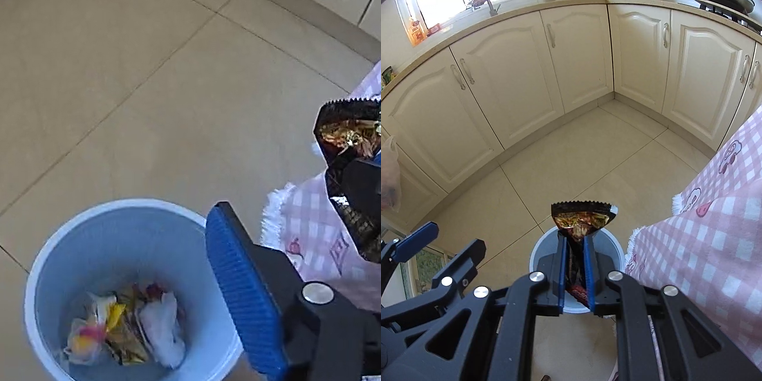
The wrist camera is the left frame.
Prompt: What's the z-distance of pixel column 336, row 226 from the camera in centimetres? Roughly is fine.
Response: 32 centimeters.

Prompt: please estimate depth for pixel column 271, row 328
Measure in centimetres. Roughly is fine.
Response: 8 centimeters.

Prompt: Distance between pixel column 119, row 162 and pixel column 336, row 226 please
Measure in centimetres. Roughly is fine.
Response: 54 centimeters.

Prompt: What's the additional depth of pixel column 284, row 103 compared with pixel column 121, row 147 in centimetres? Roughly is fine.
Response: 13 centimeters.

